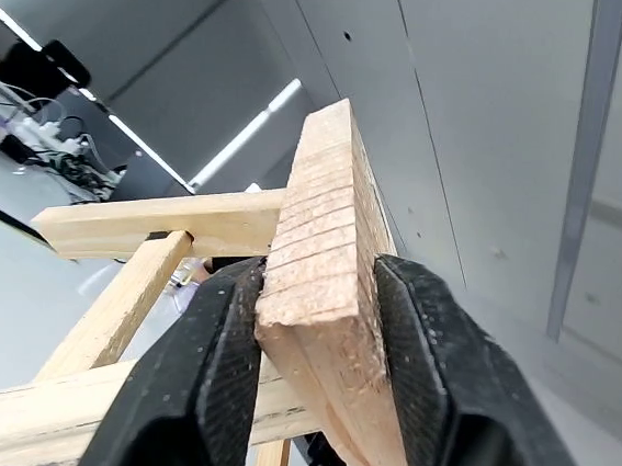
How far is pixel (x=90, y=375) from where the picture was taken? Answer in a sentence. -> It's about 10.3 cm away.
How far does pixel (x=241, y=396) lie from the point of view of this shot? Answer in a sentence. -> It's 6.6 cm away.
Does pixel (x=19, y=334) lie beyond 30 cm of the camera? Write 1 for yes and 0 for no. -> 1
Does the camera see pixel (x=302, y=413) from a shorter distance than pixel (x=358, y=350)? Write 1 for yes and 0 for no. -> 0
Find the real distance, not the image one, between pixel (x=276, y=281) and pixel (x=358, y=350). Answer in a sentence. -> They're about 2.7 cm apart.
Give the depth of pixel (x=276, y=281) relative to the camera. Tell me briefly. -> Looks like 8.6 cm.
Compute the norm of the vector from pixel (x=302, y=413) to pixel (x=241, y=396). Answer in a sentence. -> It comes to 3.6 cm.
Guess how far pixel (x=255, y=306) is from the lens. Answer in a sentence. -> The depth is 8.0 cm.
